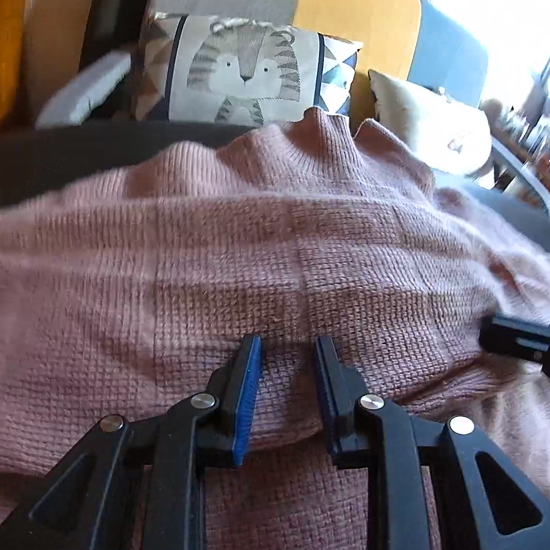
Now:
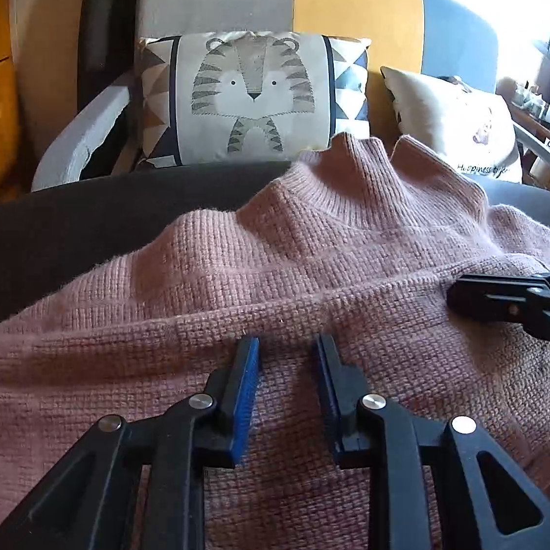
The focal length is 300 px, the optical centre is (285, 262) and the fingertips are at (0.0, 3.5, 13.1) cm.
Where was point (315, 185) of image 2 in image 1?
[283, 140]
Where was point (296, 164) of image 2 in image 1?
[271, 126]
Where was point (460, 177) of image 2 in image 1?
[413, 157]
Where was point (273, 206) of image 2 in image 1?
[247, 148]
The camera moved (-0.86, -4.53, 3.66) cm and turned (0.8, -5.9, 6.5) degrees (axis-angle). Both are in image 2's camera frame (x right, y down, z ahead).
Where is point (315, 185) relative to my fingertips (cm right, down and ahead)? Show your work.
Match in image 1: (283, 140)
Lens distortion: too large to triangulate
Depth ≈ 19.9 cm
Right of the camera = (x − centre x) × depth / focal length = (315 − 285) × 19.9 / 300 = 2.0 cm
Down from the camera = (y − centre y) × depth / focal length = (185 − 262) × 19.9 / 300 = -5.1 cm
From the fingertips = (right, down, depth) − fingertips = (2.0, -5.1, 19.9) − (0.0, 3.5, 13.1) = (2.0, -8.6, 6.8) cm
Between the fingers? no
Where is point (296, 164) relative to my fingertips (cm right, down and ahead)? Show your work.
Match in image 1: (271, 126)
Lens distortion: too large to triangulate
Depth ≈ 20.8 cm
Right of the camera ≈ 0.8 cm
Down from the camera ≈ -7.1 cm
From the fingertips = (right, down, depth) − fingertips = (0.8, -7.1, 20.8) − (0.0, 3.5, 13.1) = (0.8, -10.6, 7.7) cm
Between the fingers? no
